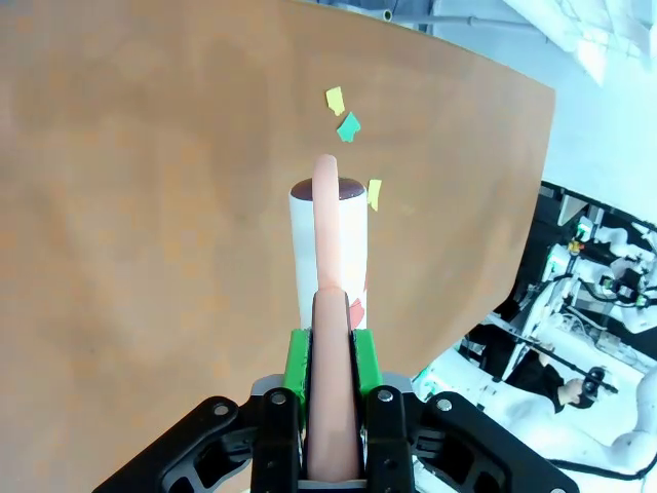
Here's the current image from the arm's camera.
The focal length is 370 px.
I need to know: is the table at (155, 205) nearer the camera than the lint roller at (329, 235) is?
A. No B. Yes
A

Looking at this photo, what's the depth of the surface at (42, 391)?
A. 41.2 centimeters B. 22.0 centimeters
B

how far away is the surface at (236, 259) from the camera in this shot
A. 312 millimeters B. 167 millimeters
A

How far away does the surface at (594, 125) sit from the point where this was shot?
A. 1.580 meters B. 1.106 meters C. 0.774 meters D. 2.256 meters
B

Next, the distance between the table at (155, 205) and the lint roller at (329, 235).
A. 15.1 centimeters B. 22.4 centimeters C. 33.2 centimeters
A

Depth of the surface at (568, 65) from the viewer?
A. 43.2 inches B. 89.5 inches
A

